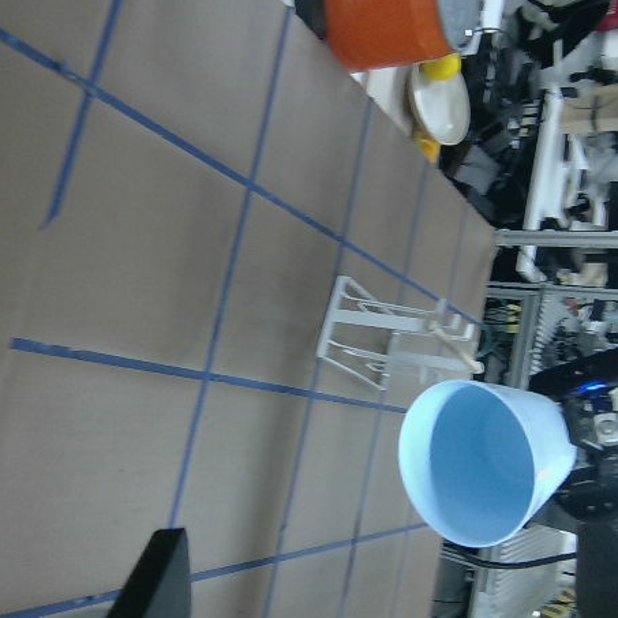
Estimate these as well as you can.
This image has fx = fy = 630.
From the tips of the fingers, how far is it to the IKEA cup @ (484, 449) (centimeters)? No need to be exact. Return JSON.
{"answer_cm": 30}
